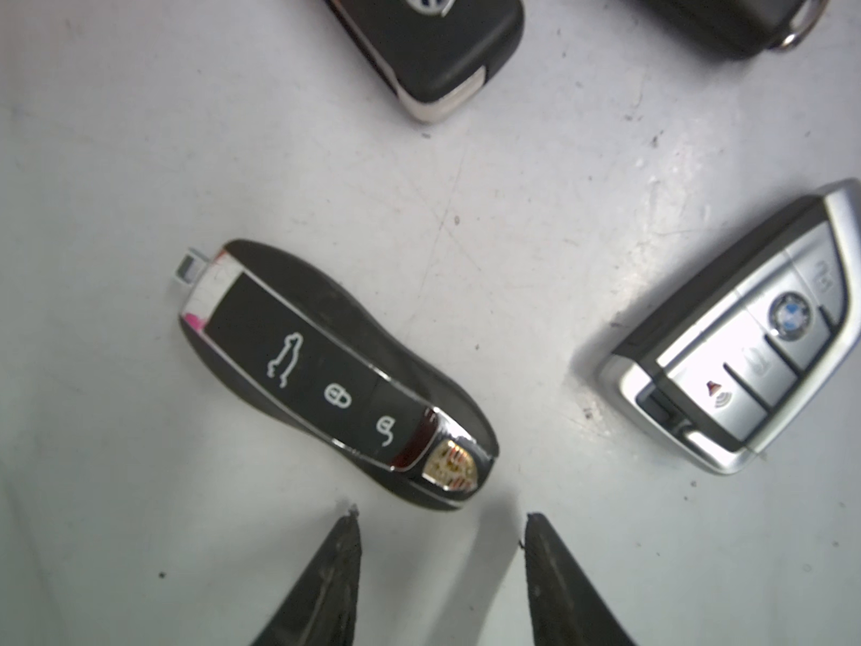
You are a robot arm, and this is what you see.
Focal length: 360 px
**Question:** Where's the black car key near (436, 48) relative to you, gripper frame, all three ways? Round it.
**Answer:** Right 0.00 m, then up 0.10 m, then forward 0.03 m.

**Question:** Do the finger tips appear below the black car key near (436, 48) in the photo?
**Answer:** Yes.

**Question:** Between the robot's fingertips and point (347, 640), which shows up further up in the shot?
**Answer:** The robot's fingertips.

